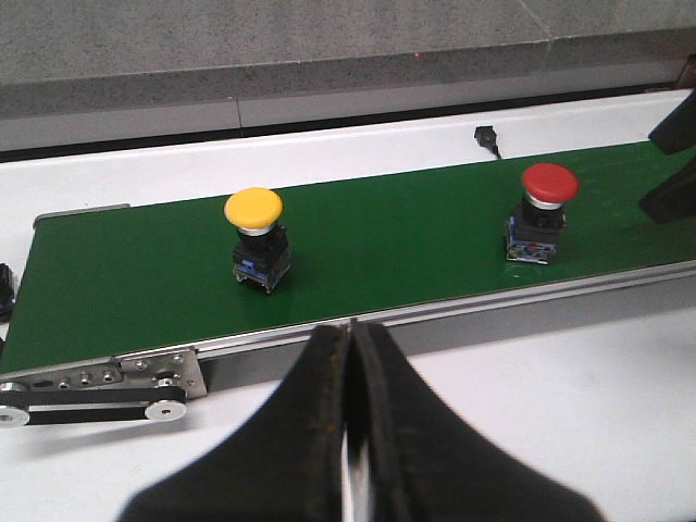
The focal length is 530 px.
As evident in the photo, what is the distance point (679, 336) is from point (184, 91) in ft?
1.765

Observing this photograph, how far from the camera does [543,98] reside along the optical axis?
700 mm

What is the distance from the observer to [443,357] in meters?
0.445

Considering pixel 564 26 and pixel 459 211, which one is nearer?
pixel 459 211

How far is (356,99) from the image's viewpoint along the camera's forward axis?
25.21 inches

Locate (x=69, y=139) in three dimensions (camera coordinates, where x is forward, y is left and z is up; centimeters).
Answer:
(61.2, 31.8, 11.1)

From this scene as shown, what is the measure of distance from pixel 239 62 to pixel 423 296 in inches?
13.39

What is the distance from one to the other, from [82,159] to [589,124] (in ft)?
1.995

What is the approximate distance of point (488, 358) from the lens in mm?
445

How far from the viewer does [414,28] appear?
63.7cm

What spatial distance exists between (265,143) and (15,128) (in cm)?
26.9

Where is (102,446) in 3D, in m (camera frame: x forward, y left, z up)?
(0.390, 0.178, -0.152)

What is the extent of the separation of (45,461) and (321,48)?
1.542ft

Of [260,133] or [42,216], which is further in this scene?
[260,133]

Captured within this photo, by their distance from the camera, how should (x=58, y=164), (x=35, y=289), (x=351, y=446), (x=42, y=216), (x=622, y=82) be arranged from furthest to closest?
(x=622, y=82)
(x=58, y=164)
(x=42, y=216)
(x=35, y=289)
(x=351, y=446)

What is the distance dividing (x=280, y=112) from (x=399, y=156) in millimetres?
152

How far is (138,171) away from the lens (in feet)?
1.965

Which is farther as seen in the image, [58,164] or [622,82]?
[622,82]

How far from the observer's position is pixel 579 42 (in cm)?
63.0

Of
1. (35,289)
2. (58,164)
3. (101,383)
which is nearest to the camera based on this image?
(101,383)

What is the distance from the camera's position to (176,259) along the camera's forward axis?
423 millimetres

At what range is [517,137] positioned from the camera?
650 mm

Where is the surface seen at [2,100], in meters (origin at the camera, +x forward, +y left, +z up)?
(0.557, 0.359, 0.142)
